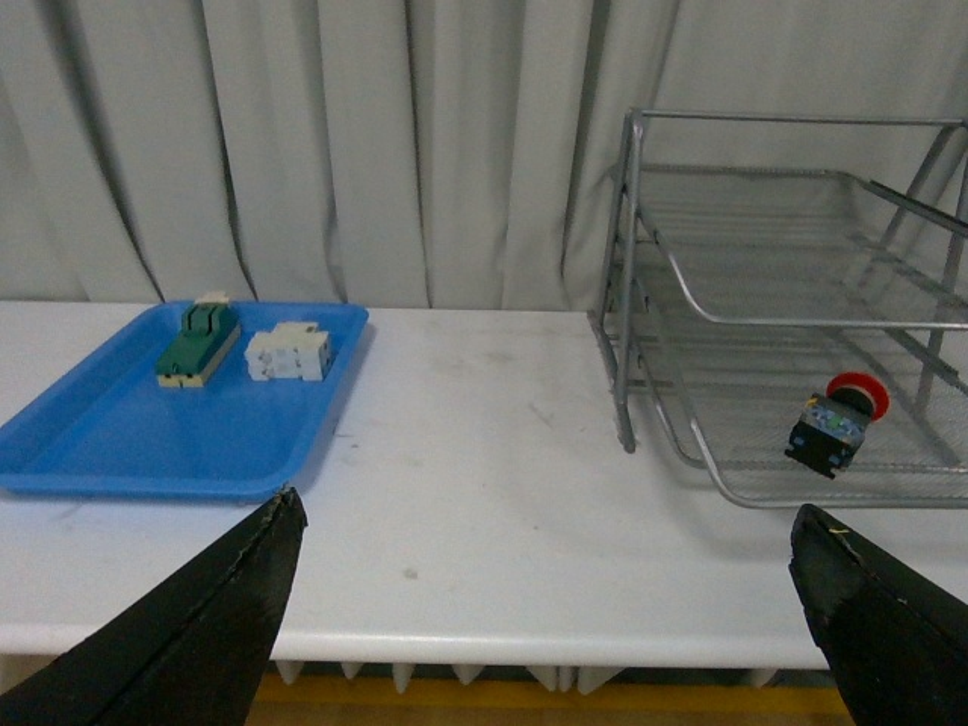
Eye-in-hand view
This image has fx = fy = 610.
Of the button seen at (834, 422) and the green block seen at (192, 345), the one nearer the lens is the button.
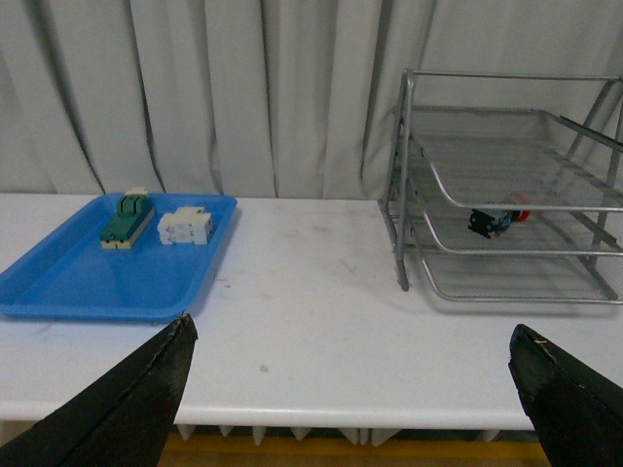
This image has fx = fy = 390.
Of the blue tray seen at (88, 281) and the green block seen at (127, 222), the one nearer the lens is the blue tray.
